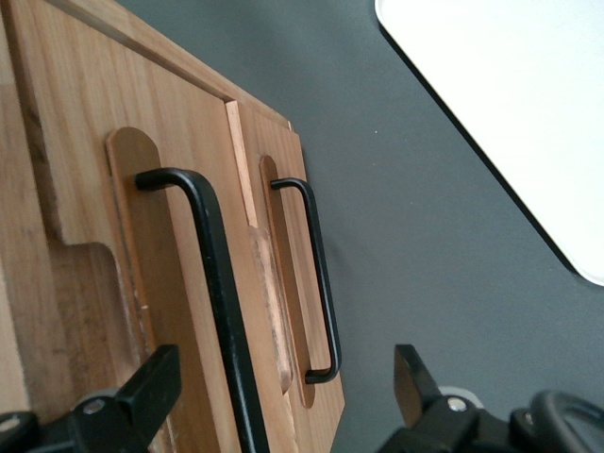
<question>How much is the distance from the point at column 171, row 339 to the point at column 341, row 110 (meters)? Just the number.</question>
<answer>0.320</answer>
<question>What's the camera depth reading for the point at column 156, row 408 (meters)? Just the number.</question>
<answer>0.121</answer>
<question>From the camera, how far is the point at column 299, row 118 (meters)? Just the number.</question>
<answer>0.419</answer>
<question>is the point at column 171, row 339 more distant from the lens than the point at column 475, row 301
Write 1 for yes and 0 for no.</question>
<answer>0</answer>
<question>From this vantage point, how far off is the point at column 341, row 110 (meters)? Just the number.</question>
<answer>0.405</answer>
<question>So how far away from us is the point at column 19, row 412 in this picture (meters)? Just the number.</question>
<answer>0.099</answer>
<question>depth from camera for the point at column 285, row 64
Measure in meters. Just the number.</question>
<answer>0.417</answer>
